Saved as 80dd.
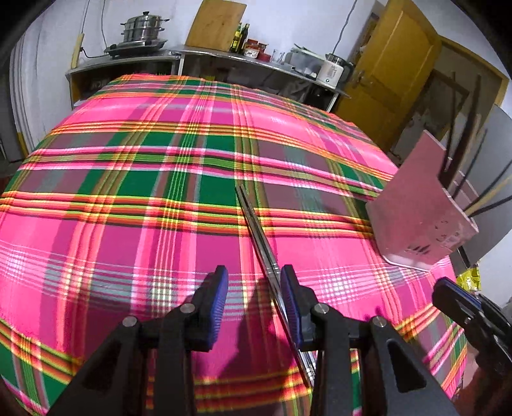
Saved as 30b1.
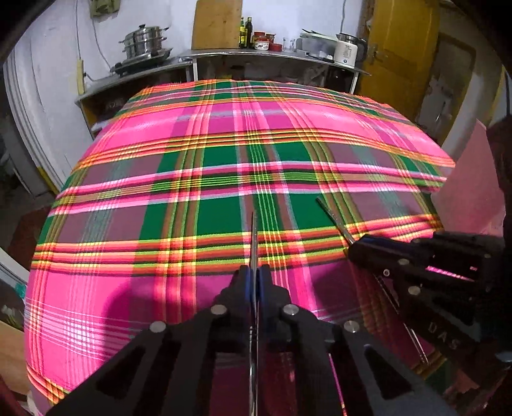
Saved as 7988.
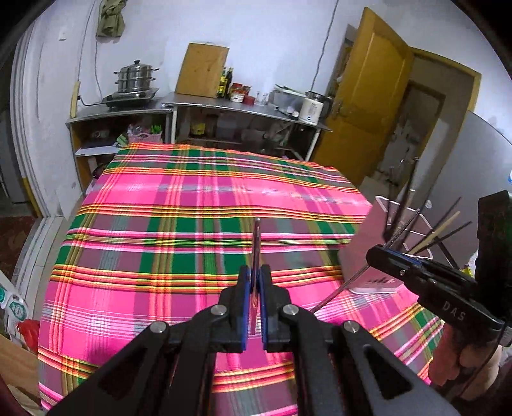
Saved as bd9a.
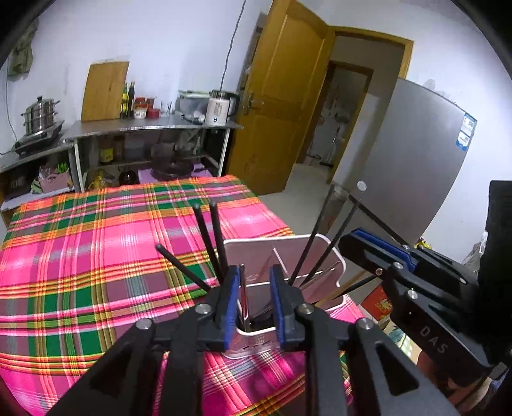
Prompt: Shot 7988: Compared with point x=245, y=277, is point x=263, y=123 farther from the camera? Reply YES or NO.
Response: YES

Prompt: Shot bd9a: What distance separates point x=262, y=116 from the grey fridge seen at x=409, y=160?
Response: Somewhere around 112.8 centimetres.

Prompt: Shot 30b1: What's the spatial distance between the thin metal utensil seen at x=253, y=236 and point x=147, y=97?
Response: 41.2 centimetres

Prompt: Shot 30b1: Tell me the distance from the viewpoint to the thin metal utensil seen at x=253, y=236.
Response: Its depth is about 14.1 centimetres.

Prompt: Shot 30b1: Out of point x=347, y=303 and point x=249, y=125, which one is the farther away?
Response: Point x=249, y=125, by depth.

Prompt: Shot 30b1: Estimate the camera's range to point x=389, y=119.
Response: Estimated at 34.7 centimetres.

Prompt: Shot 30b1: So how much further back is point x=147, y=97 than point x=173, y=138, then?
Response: Estimated 11.3 centimetres.

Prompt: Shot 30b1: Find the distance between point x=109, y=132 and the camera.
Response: About 23.7 centimetres from the camera.

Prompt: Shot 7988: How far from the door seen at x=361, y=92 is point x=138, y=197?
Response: That's roughly 172.2 centimetres.

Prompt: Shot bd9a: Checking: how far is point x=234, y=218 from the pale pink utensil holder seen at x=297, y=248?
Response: Roughly 23.8 centimetres.

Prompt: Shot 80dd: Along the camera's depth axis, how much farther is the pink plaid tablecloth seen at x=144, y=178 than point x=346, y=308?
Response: by 2.1 centimetres

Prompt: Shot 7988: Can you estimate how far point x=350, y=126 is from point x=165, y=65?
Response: They're about 157.7 centimetres apart.

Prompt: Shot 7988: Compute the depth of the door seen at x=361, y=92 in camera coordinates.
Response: It's 118.7 centimetres away.

